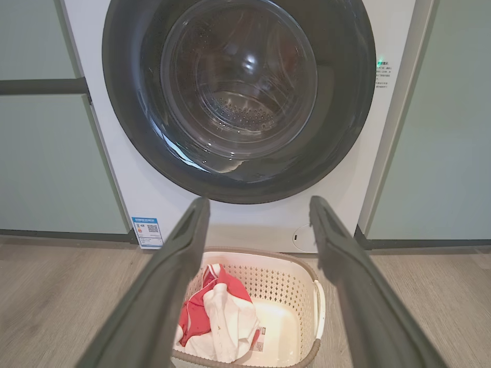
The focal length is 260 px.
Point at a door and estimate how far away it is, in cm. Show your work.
Location: (240, 93)
Edges: (110, 99), (371, 99)
Span in pixels = 371 - 110 = 261 px
Physical span ≈ 48.1 cm
Depth = focal length × physical span / span in pixels = 260 × 48.1 / 261 = 47.9 cm
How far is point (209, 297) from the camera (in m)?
0.50
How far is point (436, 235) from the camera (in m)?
0.71
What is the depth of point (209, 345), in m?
0.45
